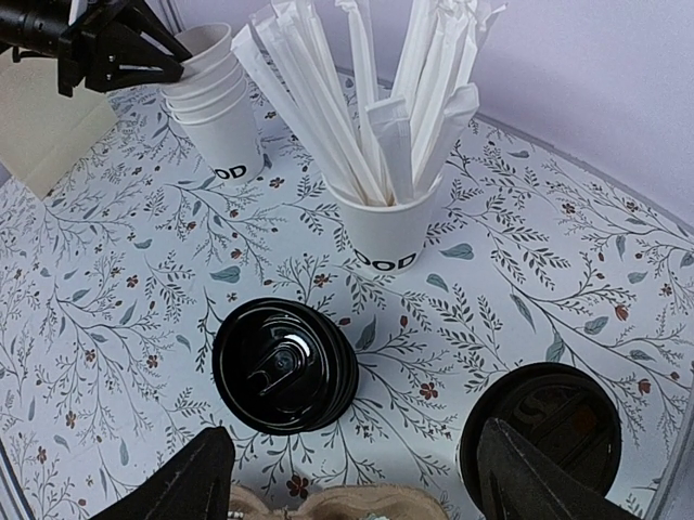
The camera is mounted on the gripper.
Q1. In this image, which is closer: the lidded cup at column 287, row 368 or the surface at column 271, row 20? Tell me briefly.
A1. Pretty sure it's the surface at column 271, row 20.

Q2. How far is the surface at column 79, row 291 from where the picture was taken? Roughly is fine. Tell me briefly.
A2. I'd estimate 0.37 m.

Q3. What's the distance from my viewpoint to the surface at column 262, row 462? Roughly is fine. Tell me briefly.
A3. About 0.25 m.

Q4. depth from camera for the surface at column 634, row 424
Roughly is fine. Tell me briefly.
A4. Its depth is about 0.23 m.

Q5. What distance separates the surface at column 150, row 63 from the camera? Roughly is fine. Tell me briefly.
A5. Around 0.24 m.

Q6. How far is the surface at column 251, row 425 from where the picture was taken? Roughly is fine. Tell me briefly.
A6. 0.22 m from the camera.

